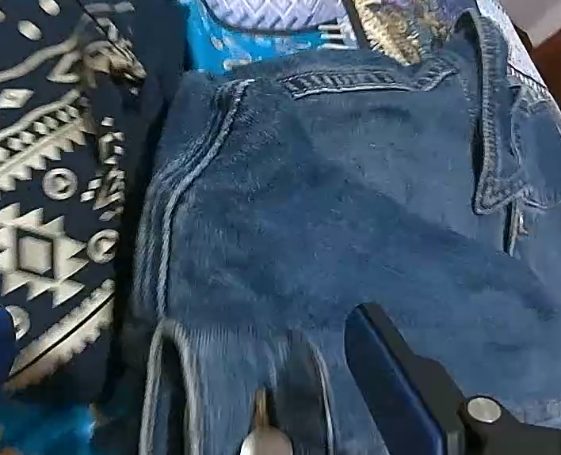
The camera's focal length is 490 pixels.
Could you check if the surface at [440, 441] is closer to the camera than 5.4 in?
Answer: Yep
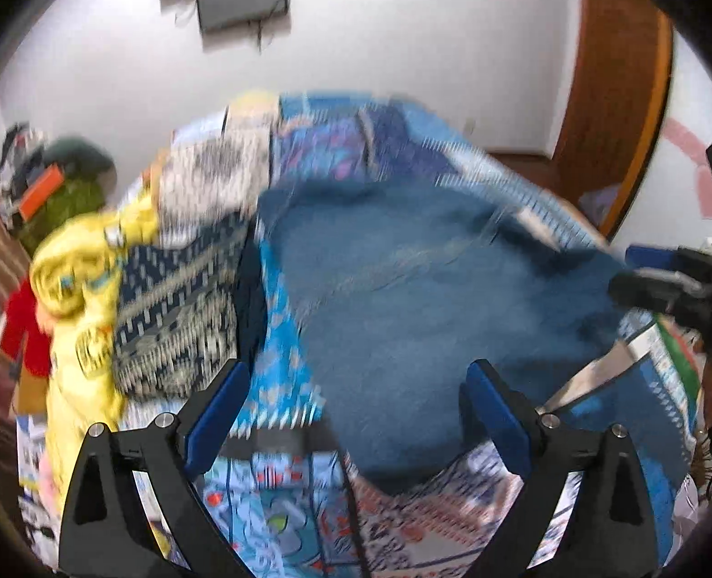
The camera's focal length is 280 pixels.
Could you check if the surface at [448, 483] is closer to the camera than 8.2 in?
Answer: Yep
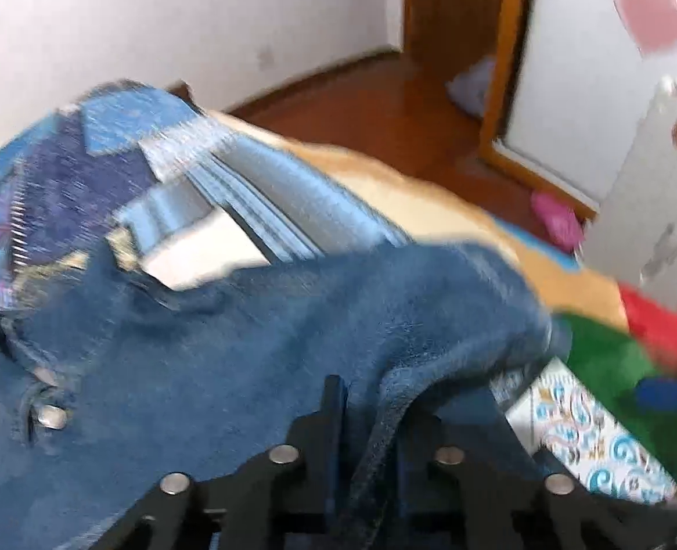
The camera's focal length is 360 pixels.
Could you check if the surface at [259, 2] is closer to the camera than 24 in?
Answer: Nope
